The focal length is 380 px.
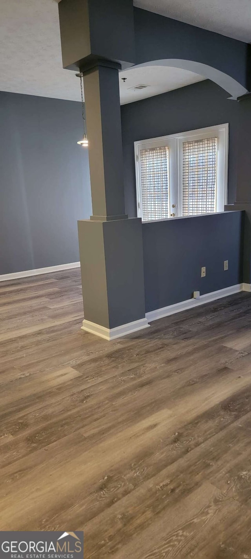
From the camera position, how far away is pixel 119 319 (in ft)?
11.5

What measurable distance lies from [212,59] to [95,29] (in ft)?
4.93

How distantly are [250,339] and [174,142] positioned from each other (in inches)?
156

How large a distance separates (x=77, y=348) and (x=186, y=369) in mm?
1000

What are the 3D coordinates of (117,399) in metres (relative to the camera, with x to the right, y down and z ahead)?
(-0.05, 0.77, 2.46)

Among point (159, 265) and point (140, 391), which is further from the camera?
point (159, 265)

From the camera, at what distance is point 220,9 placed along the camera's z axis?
10.9 ft

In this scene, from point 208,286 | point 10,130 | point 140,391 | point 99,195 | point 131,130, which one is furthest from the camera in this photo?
point 131,130

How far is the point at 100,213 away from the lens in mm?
3350

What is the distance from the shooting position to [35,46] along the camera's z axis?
396 centimetres

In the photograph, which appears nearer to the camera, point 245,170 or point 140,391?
point 140,391

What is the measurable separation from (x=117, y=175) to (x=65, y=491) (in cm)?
243

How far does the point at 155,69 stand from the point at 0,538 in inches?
199

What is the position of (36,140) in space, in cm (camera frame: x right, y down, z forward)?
(-143, -222, 616)

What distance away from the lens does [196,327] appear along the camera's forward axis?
3.61 meters

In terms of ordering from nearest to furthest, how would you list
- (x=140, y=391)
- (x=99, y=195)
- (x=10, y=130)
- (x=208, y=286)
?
1. (x=140, y=391)
2. (x=99, y=195)
3. (x=208, y=286)
4. (x=10, y=130)

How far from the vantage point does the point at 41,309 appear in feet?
14.8

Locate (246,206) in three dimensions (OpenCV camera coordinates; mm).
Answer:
(1463, -880, 4625)

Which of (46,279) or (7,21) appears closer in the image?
(7,21)

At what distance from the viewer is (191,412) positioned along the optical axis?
7.48ft

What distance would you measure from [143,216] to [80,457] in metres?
5.72

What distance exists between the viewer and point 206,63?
3787 mm

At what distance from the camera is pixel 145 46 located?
329 cm
